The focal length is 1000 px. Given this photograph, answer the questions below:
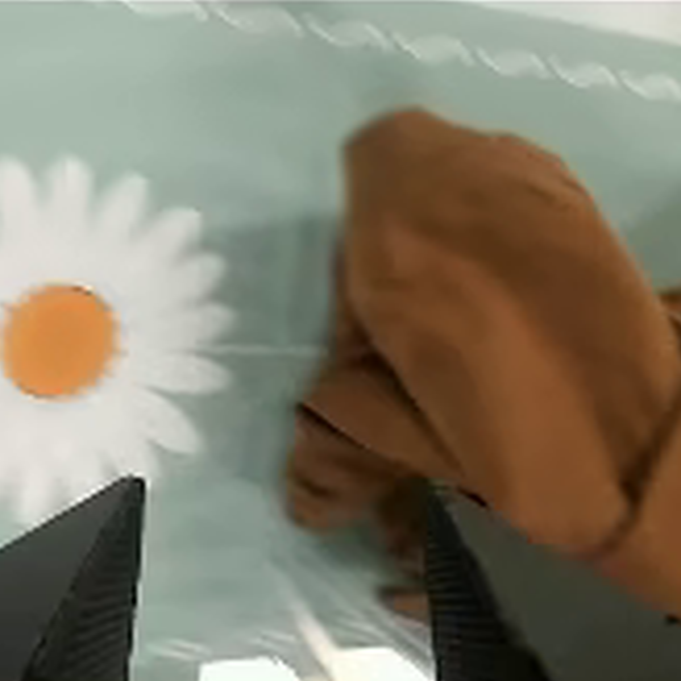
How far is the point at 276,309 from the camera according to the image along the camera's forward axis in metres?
0.356

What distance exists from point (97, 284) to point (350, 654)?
0.179 m

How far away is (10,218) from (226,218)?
72mm

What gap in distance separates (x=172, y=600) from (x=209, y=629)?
20 mm

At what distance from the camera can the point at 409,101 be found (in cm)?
37.0

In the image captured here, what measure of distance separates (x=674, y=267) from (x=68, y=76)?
268 mm

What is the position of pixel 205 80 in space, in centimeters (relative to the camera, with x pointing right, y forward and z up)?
(-4.5, 33.4, 8.7)

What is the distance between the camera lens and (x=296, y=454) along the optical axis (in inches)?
13.57

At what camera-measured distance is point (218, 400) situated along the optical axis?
1.150 feet

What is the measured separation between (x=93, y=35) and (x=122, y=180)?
0.046 meters

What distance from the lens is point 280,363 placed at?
0.360 m

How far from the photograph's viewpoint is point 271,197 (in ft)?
1.149

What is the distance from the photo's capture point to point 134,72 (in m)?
0.323

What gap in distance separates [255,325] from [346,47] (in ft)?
0.341

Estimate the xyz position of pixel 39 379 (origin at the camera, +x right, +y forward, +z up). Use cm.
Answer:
(-9.8, 32.0, -1.3)

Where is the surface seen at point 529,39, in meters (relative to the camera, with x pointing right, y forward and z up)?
(0.073, 0.390, 0.116)

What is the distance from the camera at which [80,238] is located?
12.65 inches

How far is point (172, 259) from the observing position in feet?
1.103
